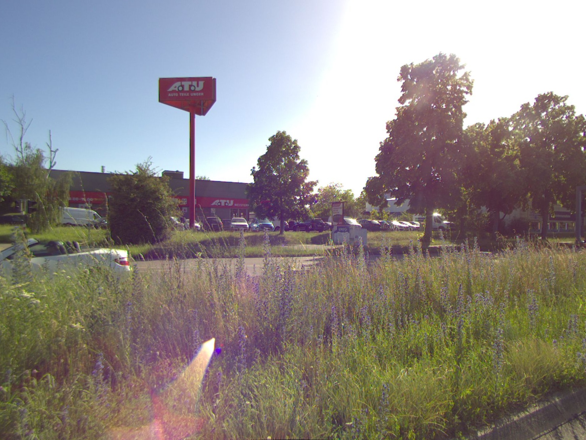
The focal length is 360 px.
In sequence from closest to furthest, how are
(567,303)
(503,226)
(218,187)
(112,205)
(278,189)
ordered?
(567,303) < (112,205) < (278,189) < (503,226) < (218,187)

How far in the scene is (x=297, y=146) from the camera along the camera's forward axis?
107 feet

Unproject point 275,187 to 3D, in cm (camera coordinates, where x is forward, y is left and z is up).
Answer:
(3551, 170, 307)

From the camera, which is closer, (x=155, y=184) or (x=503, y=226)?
(x=155, y=184)

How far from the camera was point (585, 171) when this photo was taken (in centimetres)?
4515

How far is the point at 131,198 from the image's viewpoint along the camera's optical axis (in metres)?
26.3

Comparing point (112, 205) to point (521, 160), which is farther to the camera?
point (521, 160)

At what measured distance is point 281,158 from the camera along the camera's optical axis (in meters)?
31.2

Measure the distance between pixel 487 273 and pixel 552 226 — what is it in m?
69.4

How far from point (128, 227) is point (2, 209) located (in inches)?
995

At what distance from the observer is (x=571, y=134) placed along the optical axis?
47.6 metres

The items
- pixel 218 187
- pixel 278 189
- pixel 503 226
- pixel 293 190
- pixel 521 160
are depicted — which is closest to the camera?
pixel 278 189

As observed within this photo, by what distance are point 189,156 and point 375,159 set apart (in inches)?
695

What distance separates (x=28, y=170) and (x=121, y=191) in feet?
32.5

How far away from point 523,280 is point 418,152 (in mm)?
29526

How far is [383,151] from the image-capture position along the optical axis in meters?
33.3

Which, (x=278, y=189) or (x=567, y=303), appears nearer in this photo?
(x=567, y=303)

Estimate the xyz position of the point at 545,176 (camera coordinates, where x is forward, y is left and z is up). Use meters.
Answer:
(39.18, -27.68, 4.52)

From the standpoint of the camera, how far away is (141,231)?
2725 centimetres

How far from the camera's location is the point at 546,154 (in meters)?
38.8

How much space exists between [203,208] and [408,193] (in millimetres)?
34562

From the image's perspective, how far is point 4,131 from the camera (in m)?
29.7

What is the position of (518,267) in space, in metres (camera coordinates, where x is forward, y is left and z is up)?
(7.08, -4.47, -0.90)
